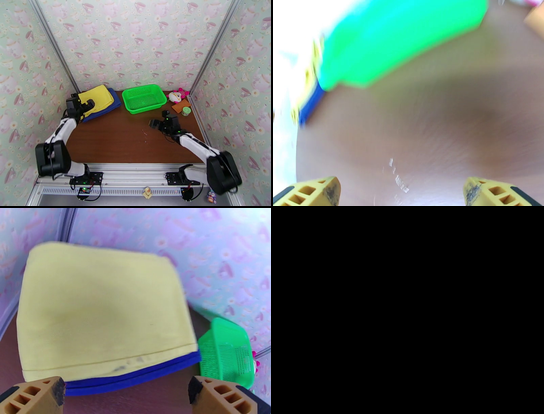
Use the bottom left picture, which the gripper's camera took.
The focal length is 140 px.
Question: To get my fingers lined up with the blue cloth at (x=135, y=377), which way and how far do I move sideways? [centimeters] A rough figure will do. Number only. Positive means left.
Answer: -1

Question: Looking at the image, how far left or right of the fingertips is the trousers at (x=101, y=313)? [centimeters] A rough figure will do. Number only. Positive means left.
Answer: +5

Question: For this image, determine the depth of the blue cloth at (x=135, y=377). [centimeters] A rough figure will do. Number only.
Answer: 24

Question: The trousers at (x=101, y=313): still ahead of the fingertips after they advance 8cm in the direction they face? Answer yes or no.
Answer: yes

